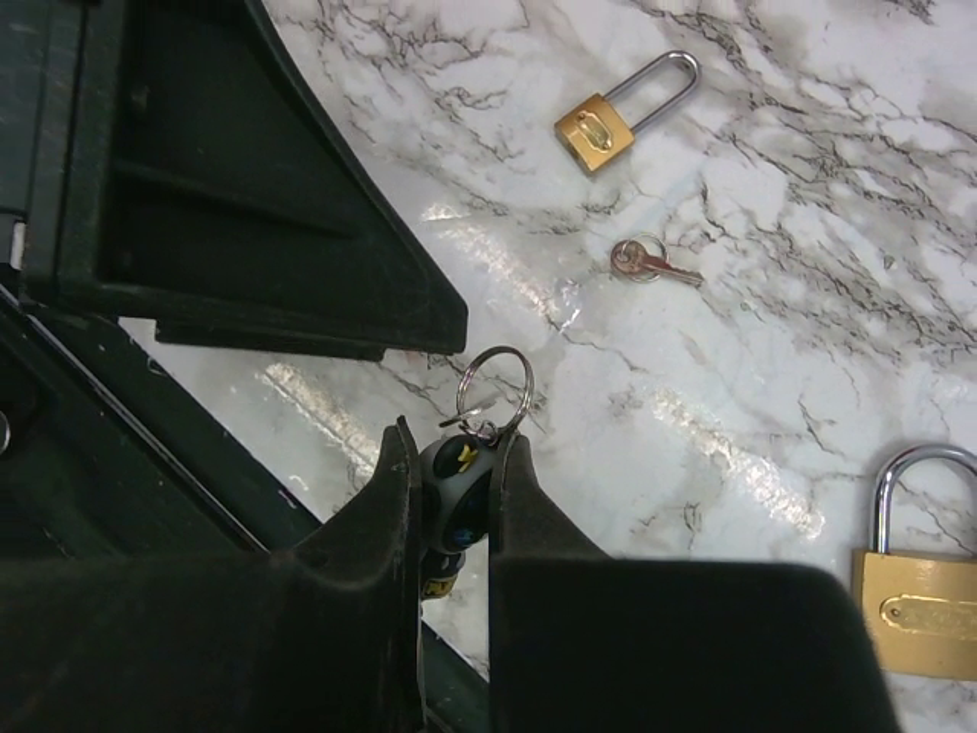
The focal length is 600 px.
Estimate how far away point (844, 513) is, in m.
0.275
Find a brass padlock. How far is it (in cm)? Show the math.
Position in the image: (596, 133)
Edge pixels: (569, 150), (696, 60)
Apparent size = sqrt((696 - 569)**2 + (150 - 60)**2) = 156 px
Real size ~ 7.7 cm
Depth = focal length * real size / apparent size = 600 * 7.7 / 156 = 29.6 cm
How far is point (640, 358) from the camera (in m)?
0.285
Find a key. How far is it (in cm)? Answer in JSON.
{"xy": [632, 260], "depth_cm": 28.3}
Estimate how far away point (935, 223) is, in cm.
27.9
